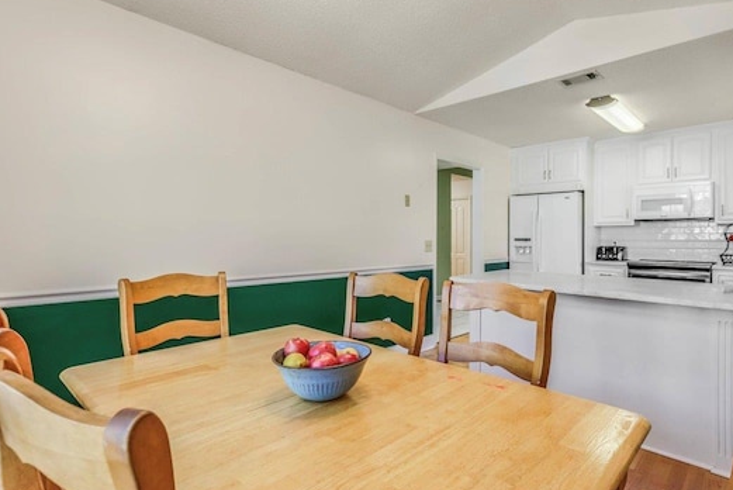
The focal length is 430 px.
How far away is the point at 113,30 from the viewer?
7.90ft

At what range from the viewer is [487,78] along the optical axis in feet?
11.3

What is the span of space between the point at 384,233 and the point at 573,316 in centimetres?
188

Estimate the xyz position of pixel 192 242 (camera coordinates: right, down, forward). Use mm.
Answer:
(-1055, -10, 2693)

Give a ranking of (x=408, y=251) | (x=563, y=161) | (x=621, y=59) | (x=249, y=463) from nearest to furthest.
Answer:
(x=249, y=463), (x=621, y=59), (x=408, y=251), (x=563, y=161)

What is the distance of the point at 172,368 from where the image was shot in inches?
54.0

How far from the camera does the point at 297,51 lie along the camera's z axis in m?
2.95

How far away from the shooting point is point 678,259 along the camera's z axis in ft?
14.7

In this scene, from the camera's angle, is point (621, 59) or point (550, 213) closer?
point (621, 59)

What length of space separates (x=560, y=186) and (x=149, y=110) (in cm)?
425

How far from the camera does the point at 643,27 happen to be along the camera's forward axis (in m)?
2.60

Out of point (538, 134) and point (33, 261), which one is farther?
point (538, 134)

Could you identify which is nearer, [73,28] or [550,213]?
[73,28]

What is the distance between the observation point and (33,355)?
2149 millimetres

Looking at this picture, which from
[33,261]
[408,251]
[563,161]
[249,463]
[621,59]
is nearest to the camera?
[249,463]

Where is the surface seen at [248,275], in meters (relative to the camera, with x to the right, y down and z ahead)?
(-0.79, 0.21, 2.95)

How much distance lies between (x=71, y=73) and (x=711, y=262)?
551 cm

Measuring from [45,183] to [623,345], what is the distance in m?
3.03

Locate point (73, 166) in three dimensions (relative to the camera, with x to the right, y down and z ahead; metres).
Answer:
(-1.47, -0.39, 2.28)

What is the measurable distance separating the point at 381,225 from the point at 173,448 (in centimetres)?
309

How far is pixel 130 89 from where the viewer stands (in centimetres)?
245

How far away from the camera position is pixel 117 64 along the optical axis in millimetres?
2417

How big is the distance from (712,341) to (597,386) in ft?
2.02
